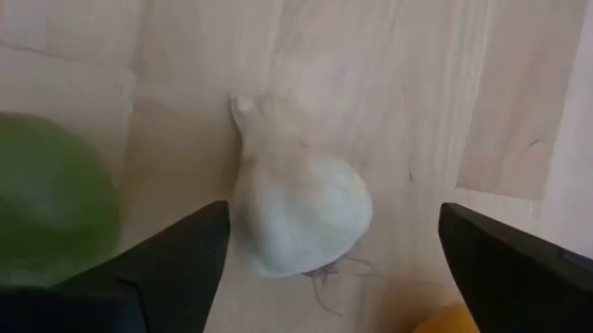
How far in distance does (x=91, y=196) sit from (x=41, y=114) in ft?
0.148

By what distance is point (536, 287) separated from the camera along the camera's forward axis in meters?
0.067

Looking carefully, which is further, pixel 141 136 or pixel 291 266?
pixel 141 136

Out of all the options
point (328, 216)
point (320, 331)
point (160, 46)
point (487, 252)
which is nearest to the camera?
point (487, 252)

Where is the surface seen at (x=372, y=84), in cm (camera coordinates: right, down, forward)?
(3.2, -3.4, 14.4)

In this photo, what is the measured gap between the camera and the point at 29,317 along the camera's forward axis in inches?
1.49

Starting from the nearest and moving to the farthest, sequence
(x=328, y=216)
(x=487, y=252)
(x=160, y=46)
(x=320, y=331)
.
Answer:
(x=487, y=252)
(x=328, y=216)
(x=160, y=46)
(x=320, y=331)

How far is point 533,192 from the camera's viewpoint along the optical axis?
0.535 ft

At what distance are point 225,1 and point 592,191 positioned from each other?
0.641 feet

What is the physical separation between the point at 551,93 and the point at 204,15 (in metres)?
0.161

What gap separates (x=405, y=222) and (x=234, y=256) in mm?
75

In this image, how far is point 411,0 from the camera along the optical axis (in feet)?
0.470

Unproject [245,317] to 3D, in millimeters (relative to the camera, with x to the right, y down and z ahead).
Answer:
(-21, 62, 144)

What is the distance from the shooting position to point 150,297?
0.203 feet

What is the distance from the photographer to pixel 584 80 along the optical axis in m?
0.163

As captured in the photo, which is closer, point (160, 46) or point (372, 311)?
point (160, 46)

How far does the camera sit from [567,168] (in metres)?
0.165

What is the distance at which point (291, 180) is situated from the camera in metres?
0.105

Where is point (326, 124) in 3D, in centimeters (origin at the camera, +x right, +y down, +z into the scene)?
(1.2, -1.7, 14.2)

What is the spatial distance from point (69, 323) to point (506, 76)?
0.584ft

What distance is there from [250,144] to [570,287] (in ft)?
0.316

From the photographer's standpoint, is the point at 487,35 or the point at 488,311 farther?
the point at 487,35

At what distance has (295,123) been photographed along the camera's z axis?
0.454 ft
